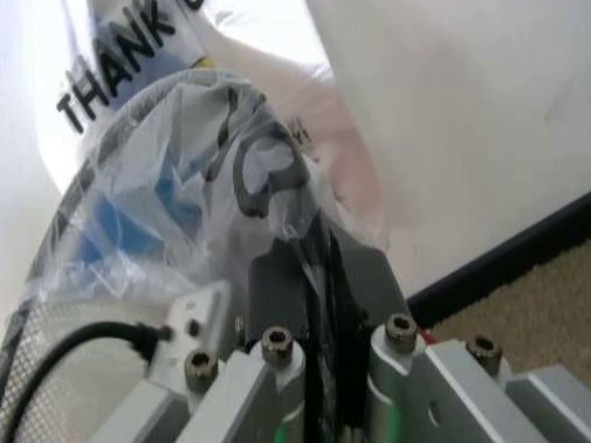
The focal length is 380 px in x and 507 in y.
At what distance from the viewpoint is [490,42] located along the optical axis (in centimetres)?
40.4

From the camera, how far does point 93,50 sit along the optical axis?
1.125 ft

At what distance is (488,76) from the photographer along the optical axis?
1.369 ft

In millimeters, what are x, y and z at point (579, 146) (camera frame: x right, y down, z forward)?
(323, -63, 457)

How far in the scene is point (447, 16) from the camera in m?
0.391

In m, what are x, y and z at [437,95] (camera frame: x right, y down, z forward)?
(0.150, -0.101, 0.420)

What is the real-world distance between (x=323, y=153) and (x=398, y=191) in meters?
0.136

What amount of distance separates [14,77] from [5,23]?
0.131 ft

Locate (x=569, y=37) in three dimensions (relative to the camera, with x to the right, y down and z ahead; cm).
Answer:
(27.6, -13.9, 40.9)

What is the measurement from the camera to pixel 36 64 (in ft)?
1.153

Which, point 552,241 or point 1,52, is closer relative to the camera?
point 1,52

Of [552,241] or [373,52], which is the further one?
[552,241]

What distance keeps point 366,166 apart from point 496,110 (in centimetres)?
18.4

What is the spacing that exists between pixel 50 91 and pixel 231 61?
0.587 ft

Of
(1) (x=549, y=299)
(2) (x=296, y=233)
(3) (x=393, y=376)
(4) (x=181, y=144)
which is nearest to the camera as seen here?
(3) (x=393, y=376)

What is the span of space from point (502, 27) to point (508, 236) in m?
0.200

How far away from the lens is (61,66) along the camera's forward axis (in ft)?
1.132

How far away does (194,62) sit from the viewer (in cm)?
38.4

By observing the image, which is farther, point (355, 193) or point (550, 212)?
point (550, 212)

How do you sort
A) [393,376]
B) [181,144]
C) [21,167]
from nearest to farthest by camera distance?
[393,376] → [181,144] → [21,167]

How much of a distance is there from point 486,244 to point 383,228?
0.208m

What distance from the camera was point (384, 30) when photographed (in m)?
0.391

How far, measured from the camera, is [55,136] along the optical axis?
36.3cm
